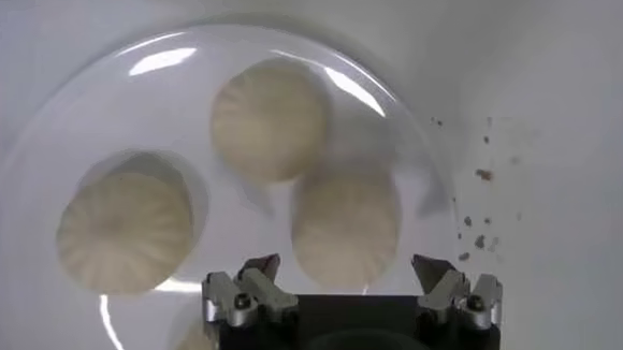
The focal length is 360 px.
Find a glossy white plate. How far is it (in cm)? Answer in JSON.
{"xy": [47, 131], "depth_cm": 23.2}
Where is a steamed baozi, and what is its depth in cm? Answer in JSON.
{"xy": [270, 119], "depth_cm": 23.2}
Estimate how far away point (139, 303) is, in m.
0.254
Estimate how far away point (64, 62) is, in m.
0.253
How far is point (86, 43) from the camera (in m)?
0.256
